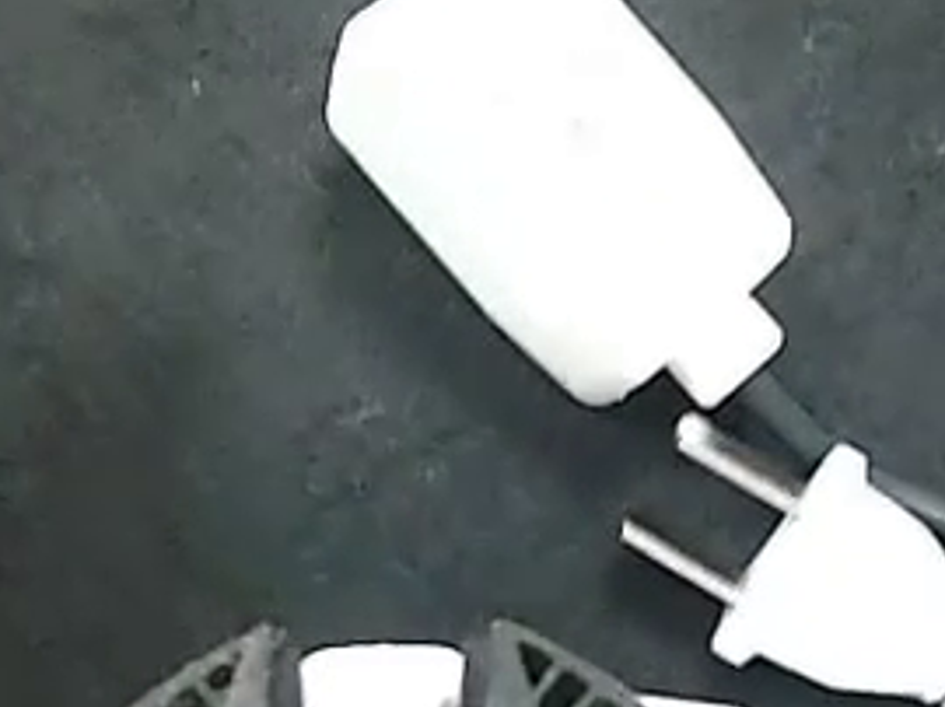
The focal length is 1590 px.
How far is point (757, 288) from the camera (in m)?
0.189
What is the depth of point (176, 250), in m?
0.185
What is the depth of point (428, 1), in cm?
17.2
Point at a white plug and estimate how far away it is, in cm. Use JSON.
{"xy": [505, 96], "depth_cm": 17.1}
